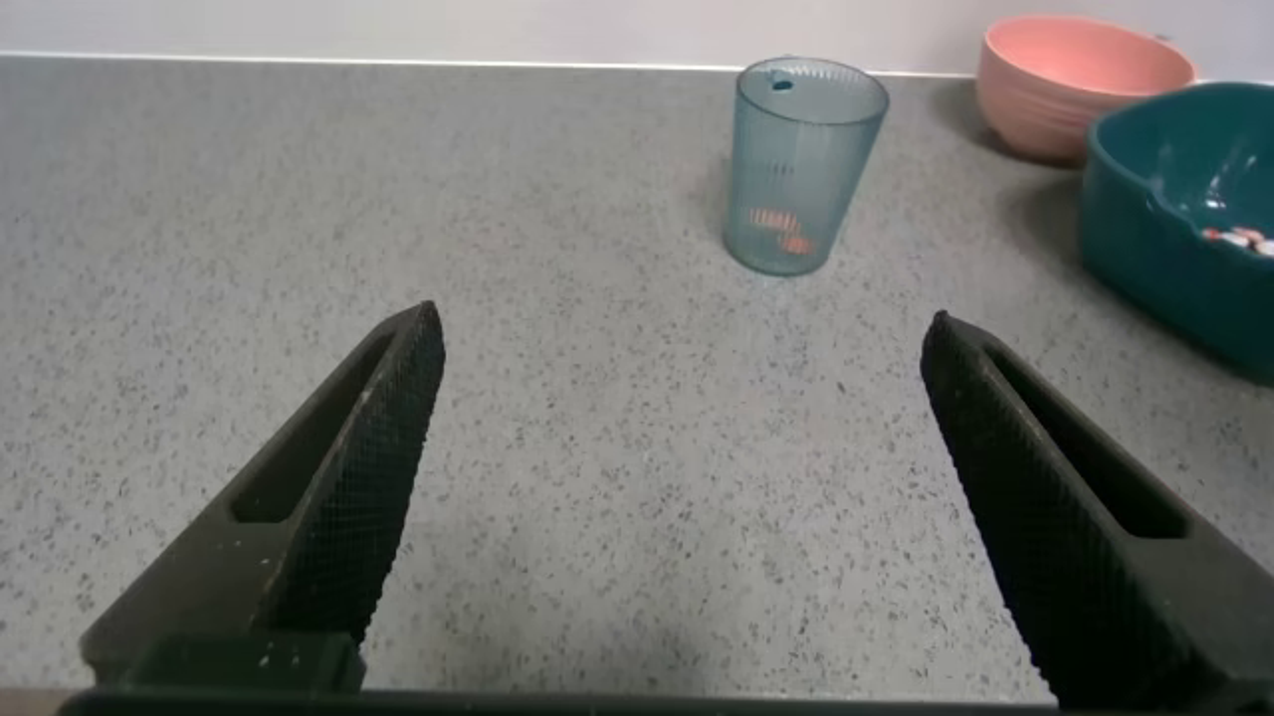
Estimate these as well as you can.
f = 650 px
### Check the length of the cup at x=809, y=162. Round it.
Maybe 13 cm.

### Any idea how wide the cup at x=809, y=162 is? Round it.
Close to 7 cm.

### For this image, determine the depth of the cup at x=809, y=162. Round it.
Maybe 35 cm.

